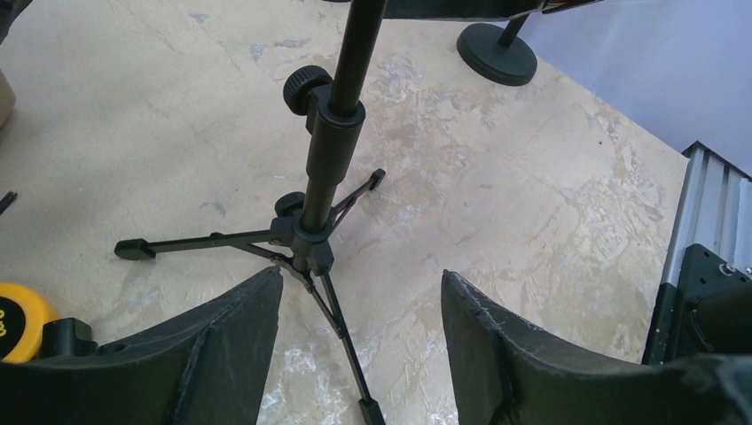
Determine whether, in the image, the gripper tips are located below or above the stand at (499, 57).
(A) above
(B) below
B
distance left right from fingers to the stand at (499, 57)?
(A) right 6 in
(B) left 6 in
A
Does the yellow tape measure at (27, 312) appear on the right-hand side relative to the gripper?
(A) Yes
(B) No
B
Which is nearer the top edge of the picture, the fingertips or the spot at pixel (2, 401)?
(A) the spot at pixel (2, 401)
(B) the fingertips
B
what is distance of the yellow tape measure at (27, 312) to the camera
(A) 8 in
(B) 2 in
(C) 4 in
A
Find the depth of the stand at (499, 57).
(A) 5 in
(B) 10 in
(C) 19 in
C
